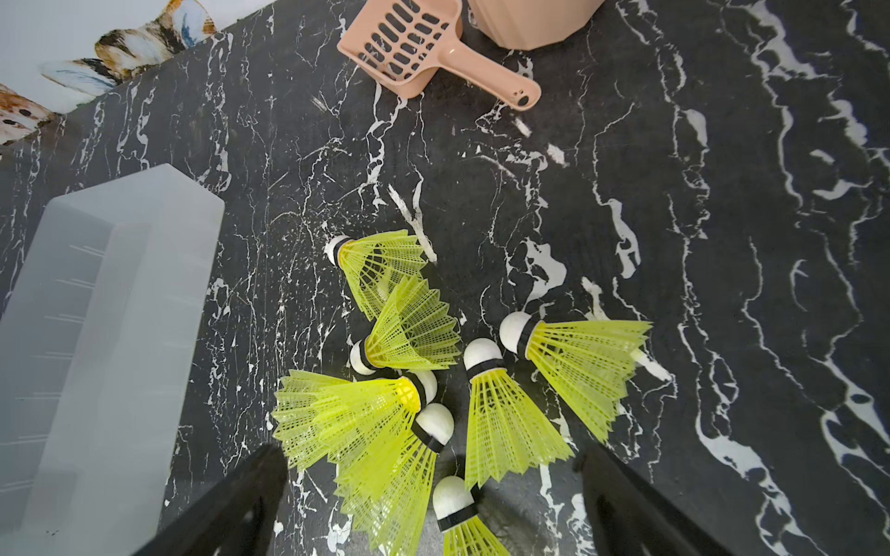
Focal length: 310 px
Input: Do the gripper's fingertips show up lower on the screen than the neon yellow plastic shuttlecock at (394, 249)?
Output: yep
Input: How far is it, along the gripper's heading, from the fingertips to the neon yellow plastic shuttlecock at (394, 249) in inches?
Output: 6.8 inches
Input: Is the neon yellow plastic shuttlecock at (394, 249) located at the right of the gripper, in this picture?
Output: nope
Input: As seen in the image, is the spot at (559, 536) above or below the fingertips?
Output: below
